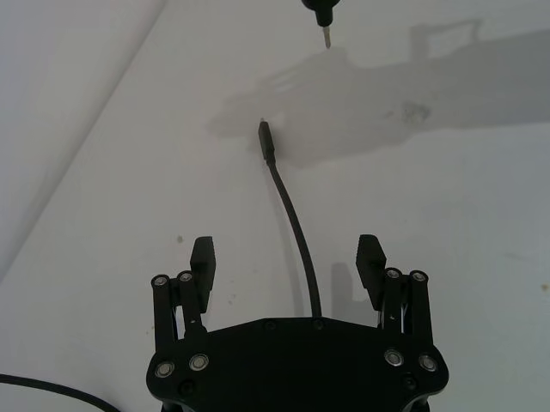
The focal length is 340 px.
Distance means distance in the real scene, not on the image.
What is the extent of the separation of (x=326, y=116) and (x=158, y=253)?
15.8 centimetres

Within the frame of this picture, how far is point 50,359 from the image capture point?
0.803ft

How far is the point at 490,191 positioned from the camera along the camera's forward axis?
0.189 metres

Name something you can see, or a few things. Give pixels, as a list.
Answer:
- data cable (292, 210)

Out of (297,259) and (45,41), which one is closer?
(297,259)

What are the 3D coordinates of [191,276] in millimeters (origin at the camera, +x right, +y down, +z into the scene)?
(-36, 30, 145)

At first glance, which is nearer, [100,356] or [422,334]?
[422,334]

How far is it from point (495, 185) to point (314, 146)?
112 mm

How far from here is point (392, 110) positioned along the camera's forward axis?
228 millimetres

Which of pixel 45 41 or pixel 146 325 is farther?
pixel 45 41

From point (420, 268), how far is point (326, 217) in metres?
0.061

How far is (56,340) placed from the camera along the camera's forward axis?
0.819 feet

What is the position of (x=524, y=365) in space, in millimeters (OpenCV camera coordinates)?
(114, 72, 153)

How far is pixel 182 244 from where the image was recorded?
0.243m

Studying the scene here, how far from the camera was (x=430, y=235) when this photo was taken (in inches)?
7.42

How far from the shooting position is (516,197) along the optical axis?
184 millimetres

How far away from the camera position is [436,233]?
0.616 feet

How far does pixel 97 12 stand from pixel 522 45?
380 millimetres
